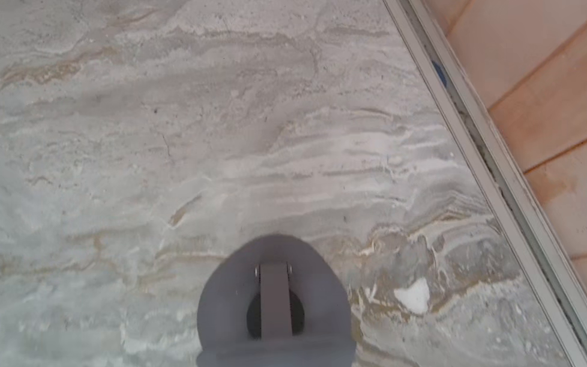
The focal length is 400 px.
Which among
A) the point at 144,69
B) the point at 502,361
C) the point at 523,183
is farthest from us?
the point at 523,183

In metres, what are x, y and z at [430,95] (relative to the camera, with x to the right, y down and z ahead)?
(0.094, -0.058, 0.274)

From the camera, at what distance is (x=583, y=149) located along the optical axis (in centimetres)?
26.1

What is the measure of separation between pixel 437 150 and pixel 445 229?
4.9 centimetres

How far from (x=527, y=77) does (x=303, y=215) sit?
0.19m

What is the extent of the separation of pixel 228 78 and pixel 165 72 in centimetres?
4.1

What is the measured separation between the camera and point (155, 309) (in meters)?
0.23

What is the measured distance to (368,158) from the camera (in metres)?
0.26

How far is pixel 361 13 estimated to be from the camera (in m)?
0.29

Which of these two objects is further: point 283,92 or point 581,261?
point 581,261

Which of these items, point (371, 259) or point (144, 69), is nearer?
point (371, 259)

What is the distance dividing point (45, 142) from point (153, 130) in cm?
6.5

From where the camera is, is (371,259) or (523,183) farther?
(523,183)

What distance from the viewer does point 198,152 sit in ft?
0.84

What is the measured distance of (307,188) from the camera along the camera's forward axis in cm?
25.4

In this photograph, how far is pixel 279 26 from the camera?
28.0 cm

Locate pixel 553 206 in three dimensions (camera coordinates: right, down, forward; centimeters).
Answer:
(19.7, 1.6, 30.2)

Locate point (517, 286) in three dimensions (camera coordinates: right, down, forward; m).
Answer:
(0.137, 0.059, 0.247)

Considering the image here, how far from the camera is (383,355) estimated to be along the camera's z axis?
233 mm

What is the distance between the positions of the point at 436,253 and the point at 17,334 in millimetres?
242

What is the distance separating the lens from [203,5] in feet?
0.92

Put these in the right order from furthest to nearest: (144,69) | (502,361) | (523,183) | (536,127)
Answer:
(523,183) > (536,127) > (144,69) > (502,361)

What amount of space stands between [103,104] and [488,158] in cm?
28.7
